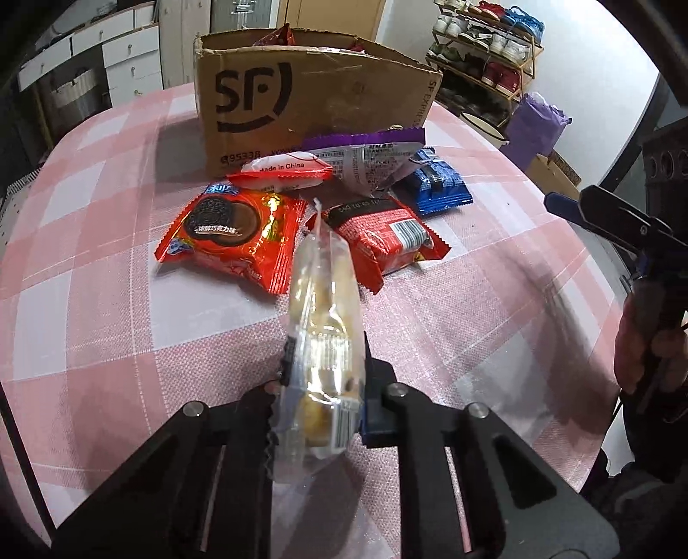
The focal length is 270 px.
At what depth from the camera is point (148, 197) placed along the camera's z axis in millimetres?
177

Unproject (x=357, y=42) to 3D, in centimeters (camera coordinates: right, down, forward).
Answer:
(2.7, -28.9, 24.4)

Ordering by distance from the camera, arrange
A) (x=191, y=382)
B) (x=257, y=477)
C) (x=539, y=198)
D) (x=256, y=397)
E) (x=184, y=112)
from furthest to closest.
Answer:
(x=539, y=198), (x=184, y=112), (x=191, y=382), (x=256, y=397), (x=257, y=477)

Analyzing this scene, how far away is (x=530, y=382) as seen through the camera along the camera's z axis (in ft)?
0.469

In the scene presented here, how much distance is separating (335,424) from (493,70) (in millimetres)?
1816

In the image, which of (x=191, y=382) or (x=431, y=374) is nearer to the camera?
(x=191, y=382)

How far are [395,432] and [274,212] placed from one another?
132 millimetres

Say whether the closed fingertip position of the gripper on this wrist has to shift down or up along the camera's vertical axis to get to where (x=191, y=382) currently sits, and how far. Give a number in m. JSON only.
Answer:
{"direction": "down", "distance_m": 0.023}

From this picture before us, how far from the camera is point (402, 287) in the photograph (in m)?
0.170

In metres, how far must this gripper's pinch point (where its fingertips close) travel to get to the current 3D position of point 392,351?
0.036

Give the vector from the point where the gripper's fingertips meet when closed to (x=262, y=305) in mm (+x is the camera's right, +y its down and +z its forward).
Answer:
(-42, -15, 16)

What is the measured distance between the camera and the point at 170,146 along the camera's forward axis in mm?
222

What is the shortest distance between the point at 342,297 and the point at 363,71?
17.3cm

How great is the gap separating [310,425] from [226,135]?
0.187 metres

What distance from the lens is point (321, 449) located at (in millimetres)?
64

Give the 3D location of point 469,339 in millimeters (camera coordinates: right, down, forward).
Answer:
(88, 46, 156)

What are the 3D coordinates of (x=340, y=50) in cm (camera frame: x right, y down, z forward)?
(0.3, -15.9, 14.3)

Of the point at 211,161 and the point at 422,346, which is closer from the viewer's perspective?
the point at 422,346

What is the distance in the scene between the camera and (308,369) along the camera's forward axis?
0.072 m

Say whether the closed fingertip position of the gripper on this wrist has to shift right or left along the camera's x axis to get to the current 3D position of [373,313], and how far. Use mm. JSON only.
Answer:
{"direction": "right", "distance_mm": 22}

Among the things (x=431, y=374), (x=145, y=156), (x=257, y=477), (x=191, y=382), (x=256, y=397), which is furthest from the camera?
(x=145, y=156)

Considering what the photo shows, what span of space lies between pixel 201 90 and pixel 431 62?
204.3cm

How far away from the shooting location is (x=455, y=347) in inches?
5.95

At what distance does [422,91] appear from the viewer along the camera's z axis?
7.38 inches

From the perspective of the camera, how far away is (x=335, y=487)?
0.320 ft

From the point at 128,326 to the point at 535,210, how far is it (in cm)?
43.8

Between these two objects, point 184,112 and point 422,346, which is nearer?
point 422,346
